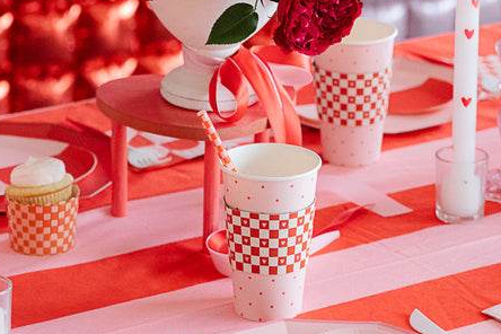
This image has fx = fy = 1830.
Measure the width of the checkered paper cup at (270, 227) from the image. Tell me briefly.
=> The checkered paper cup at (270, 227) is roughly 0.08 metres across.
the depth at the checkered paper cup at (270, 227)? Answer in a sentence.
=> From the viewpoint of this photo, the checkered paper cup at (270, 227) is 1.65 metres away.
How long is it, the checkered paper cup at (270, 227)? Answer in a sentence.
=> The true length of the checkered paper cup at (270, 227), not its pixel size, is 0.16 metres.
